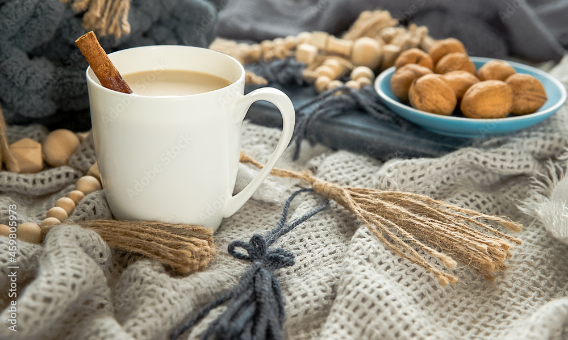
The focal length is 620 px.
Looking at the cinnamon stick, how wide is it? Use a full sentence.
The cinnamon stick has a width of 1cm.
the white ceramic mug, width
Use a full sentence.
In reality, the white ceramic mug is 11cm wide.
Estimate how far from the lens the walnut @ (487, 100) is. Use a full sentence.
The estimated depth of the walnut @ (487, 100) from the camera is 41cm.
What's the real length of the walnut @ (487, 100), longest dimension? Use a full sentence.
The overall length of the walnut @ (487, 100) works out to 4cm.
